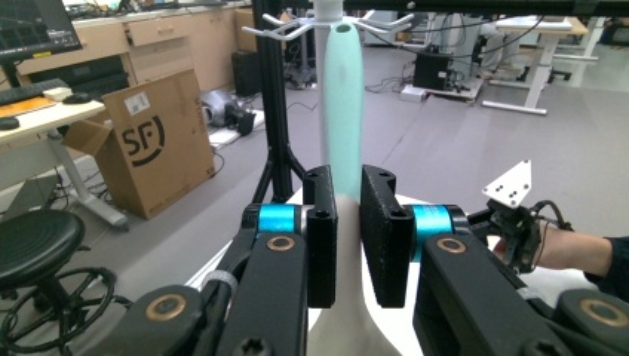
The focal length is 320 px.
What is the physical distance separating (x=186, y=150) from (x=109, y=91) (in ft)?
3.42

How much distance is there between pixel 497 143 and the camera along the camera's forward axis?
2323mm

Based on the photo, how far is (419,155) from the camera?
2186 mm

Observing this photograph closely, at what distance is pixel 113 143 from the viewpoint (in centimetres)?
143.8

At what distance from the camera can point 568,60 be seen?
4.26 m

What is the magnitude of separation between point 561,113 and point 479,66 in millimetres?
1090

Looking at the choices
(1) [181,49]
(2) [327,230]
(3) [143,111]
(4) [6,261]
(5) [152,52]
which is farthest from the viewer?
(1) [181,49]

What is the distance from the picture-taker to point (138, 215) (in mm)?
1686

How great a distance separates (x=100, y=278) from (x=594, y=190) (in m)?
2.51

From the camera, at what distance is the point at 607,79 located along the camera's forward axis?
358.4 cm

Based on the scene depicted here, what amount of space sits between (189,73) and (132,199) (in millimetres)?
709

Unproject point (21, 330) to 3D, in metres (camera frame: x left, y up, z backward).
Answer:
(0.999, -0.518, -1.093)

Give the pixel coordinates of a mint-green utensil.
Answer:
(343,104)

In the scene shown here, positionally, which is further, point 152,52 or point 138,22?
point 152,52

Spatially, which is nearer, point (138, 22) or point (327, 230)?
point (327, 230)

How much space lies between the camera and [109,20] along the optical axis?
2201 millimetres

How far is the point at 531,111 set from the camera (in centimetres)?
277.2

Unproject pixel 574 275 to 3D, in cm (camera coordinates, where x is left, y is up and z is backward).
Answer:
(-44.4, -16.6, -54.5)
